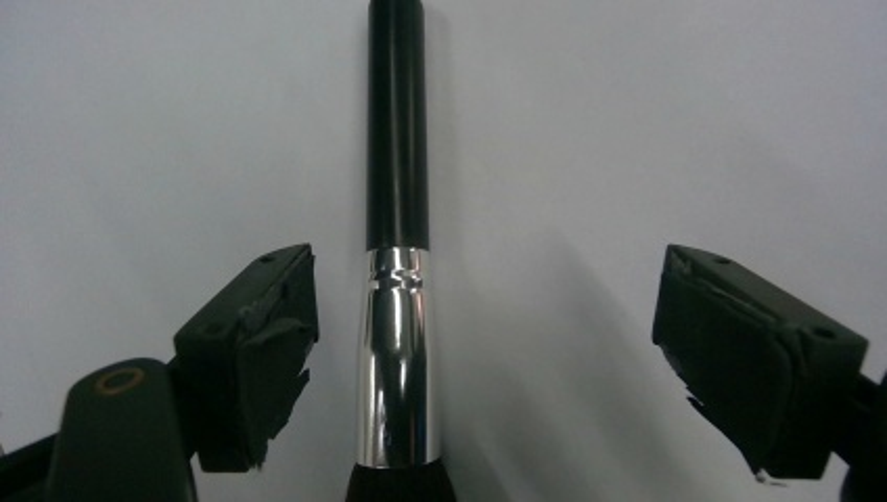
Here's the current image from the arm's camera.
Which vertical direction in the frame gets the black handle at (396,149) over to the silver ferrule?

down

Is the silver ferrule over 4 cm wide? Yes or no?

no

